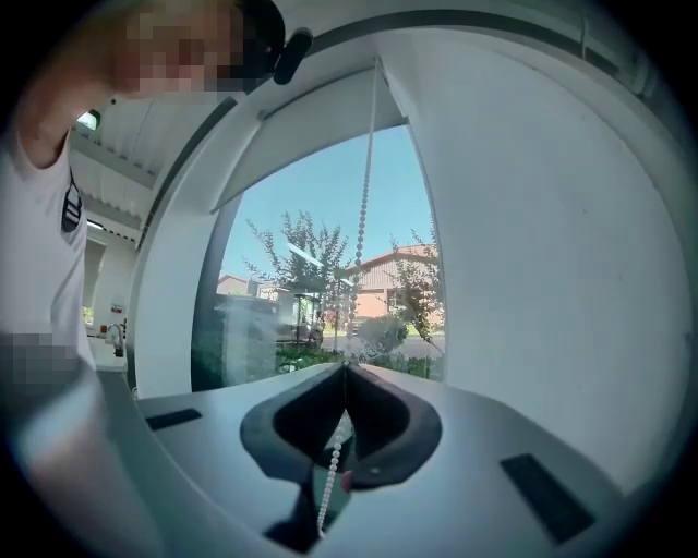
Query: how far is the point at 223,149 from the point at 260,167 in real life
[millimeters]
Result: Going straight from the point at 260,167 to the point at 223,149 covers 372 millimeters.
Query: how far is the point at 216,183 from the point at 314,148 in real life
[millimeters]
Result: Going straight from the point at 314,148 to the point at 216,183 covers 518 millimeters.
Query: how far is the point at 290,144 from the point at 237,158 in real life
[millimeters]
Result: Going straight from the point at 237,158 to the point at 290,144 covers 433 millimeters.
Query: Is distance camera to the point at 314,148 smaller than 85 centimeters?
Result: yes
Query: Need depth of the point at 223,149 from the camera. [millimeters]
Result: The z-distance from the camera to the point at 223,149 is 533 millimeters.
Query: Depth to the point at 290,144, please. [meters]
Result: The estimated depth of the point at 290,144 from the camera is 0.426 meters.
